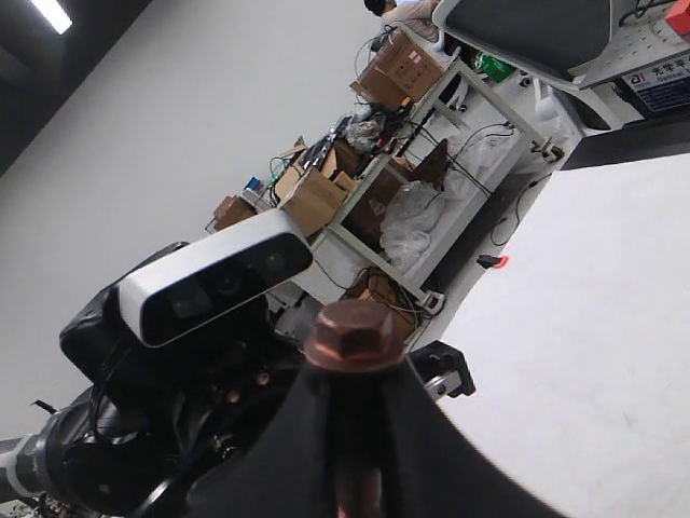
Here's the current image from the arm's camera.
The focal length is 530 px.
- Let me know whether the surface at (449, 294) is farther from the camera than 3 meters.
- no
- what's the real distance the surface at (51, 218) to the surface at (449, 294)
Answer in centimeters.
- 259.5 centimeters
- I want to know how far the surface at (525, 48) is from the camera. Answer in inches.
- 52.0 inches
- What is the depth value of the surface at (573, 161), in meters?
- 0.782 meters
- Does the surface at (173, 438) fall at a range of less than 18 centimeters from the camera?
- no
